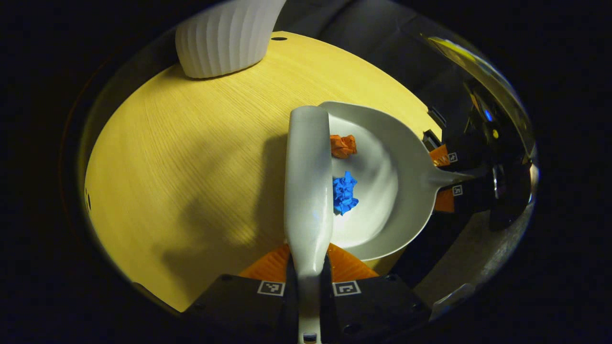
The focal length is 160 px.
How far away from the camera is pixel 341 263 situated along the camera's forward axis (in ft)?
0.299

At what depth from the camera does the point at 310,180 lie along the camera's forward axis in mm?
102

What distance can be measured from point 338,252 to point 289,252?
39 millimetres

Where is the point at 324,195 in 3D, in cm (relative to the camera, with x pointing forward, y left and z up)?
(10.0, -1.3, -1.6)

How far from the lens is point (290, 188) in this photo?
10.3 cm

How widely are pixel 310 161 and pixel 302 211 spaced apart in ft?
0.129

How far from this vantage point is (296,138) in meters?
0.112

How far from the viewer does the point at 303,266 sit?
0.283ft

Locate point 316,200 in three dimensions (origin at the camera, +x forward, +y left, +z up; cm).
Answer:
(9.8, -0.7, -1.9)

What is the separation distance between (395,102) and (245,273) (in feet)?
1.633

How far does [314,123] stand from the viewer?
0.387 ft

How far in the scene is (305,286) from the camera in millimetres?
79

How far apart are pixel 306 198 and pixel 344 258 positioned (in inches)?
2.41

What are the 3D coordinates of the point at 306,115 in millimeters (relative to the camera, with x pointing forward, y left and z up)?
(119, -1, 55)

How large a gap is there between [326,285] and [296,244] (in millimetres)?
37

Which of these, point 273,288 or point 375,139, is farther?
point 375,139

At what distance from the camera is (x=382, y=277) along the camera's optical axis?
0.064m

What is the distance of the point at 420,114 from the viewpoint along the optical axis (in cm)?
38.8
